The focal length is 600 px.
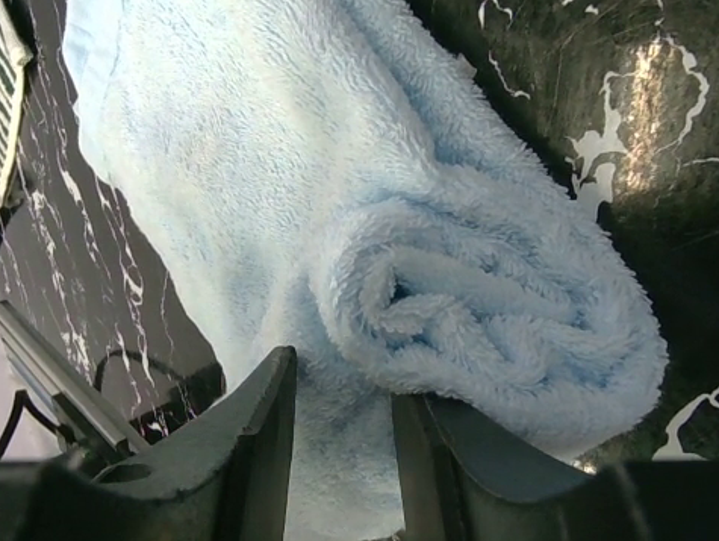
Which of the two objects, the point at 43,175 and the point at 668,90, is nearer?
the point at 668,90

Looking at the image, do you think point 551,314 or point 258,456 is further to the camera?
point 551,314

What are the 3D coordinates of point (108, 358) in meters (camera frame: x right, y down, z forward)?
(-0.175, 0.061, 0.406)

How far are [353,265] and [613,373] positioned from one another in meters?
0.055

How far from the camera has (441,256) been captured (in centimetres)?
12.2

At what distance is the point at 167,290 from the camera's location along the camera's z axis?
11.62 inches

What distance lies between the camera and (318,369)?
0.140 metres

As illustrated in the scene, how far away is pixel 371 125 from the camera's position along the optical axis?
128mm

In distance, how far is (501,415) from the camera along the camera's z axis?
4.32 inches

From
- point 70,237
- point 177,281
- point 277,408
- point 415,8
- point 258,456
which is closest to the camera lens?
point 258,456

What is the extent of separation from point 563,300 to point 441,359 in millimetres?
28

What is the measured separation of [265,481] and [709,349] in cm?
8.7

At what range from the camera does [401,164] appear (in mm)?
124

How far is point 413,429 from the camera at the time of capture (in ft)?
0.331

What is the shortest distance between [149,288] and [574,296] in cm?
24.7

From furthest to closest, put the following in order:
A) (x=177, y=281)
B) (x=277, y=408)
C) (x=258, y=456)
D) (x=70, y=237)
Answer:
1. (x=70, y=237)
2. (x=177, y=281)
3. (x=277, y=408)
4. (x=258, y=456)

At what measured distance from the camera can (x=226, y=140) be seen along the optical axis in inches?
6.88

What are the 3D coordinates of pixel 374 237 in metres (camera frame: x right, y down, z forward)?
(0.003, -0.007, 0.120)

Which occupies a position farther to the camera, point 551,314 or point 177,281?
point 177,281

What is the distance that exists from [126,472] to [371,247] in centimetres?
6.3

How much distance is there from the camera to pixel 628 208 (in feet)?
0.387

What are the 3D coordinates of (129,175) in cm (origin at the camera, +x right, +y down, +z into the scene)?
(-8.8, -3.6, 22.6)

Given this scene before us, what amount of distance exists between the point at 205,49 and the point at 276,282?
0.069 m
